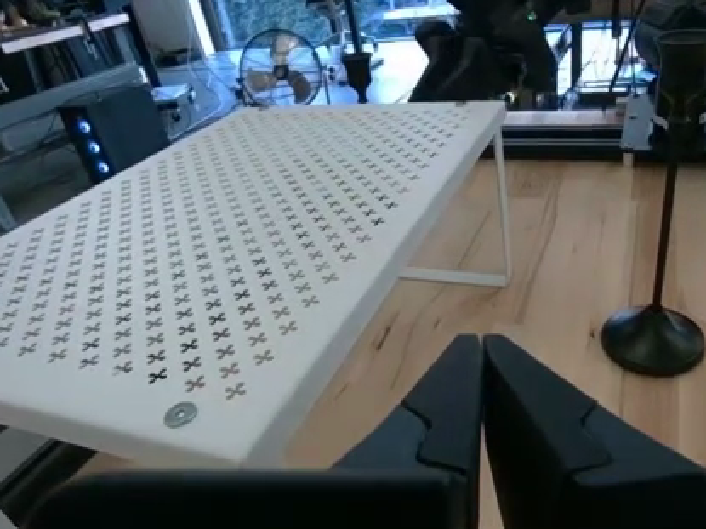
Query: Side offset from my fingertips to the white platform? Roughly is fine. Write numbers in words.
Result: one hundred fourteen millimetres to the left
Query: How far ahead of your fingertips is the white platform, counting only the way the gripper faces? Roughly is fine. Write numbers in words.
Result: one hundred nineteen millimetres
